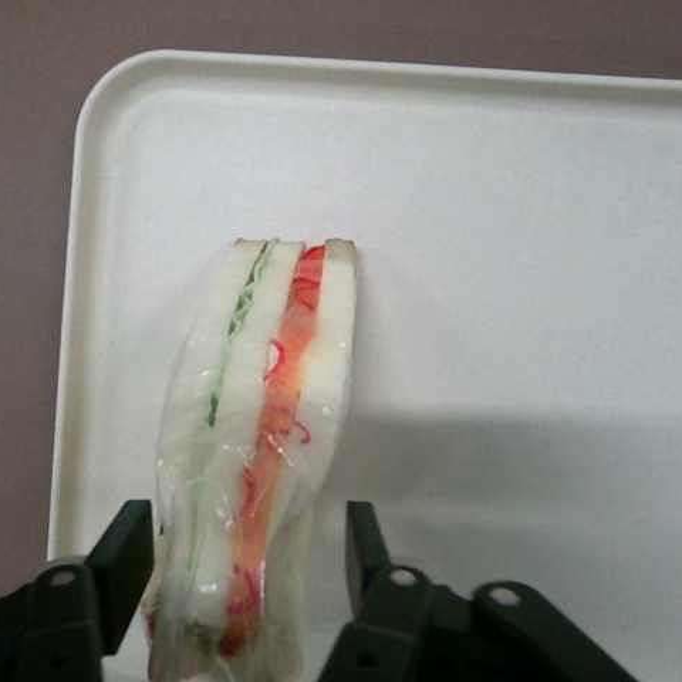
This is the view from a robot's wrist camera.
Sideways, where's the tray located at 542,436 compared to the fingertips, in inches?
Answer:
4.2 inches to the right.
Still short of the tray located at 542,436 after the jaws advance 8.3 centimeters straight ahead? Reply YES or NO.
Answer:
NO.
